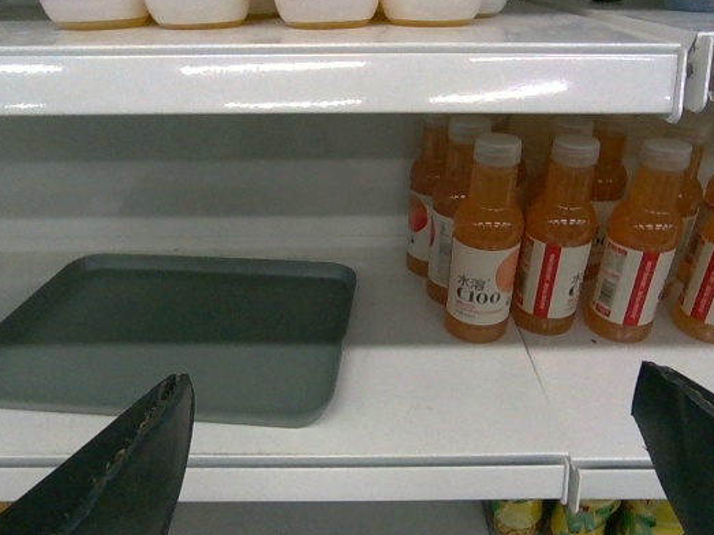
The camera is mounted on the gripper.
**Does the shelf board seen at (534, 58) appear on the left or right relative to the tool tip? Tell me briefly.**
Should be right.

**From the gripper's perspective, how far above or below its aim is the shelf board seen at (534, 58), in mm? Tell me briefly.**
Move 22 millimeters up.

**From this vantage point, how far off is the shelf board seen at (534, 58), in mm? Tell me briefly.**
The shelf board seen at (534, 58) sits about 278 millimeters away.

